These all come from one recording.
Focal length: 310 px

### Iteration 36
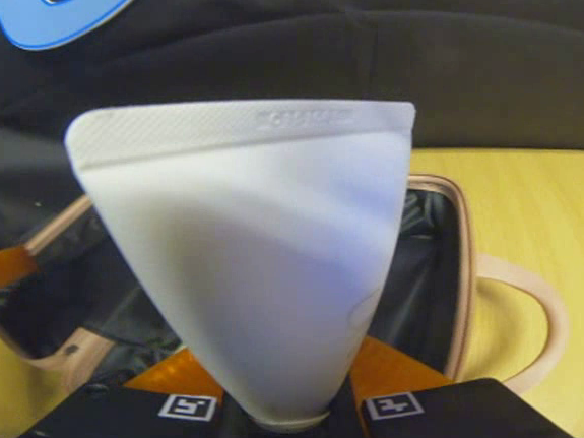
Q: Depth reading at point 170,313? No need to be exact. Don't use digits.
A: fifty-five millimetres
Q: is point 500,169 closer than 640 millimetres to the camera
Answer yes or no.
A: yes
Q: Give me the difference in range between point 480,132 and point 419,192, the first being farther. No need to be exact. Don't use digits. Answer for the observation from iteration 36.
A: seventy-eight millimetres

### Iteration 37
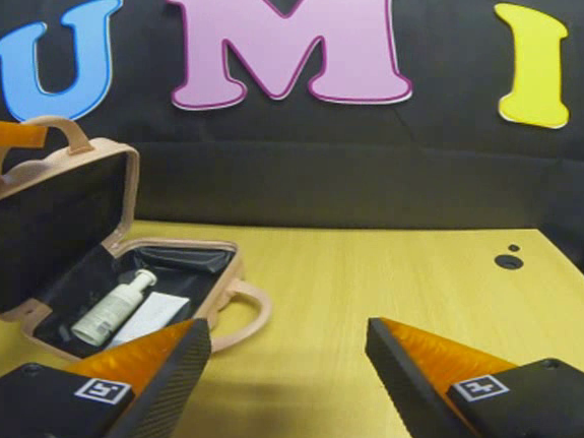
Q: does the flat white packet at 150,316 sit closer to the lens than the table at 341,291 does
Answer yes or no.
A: yes
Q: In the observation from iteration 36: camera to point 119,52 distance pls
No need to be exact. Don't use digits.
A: three hundred nine millimetres
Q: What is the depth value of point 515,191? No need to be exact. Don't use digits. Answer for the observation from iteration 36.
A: two hundred seventy-eight millimetres
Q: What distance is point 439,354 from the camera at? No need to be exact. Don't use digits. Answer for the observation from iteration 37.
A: ninety-nine millimetres
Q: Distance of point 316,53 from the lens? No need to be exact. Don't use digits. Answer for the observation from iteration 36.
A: two hundred eighty-seven millimetres
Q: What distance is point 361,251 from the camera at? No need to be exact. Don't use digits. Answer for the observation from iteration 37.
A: five hundred forty millimetres
